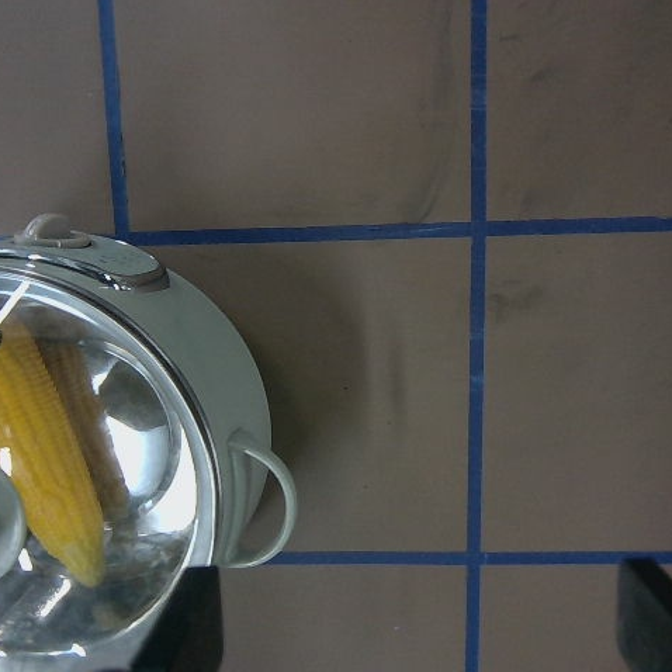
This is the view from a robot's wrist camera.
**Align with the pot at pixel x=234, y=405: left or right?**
left

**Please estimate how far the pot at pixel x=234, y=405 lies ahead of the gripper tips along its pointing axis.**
approx. 204 millimetres

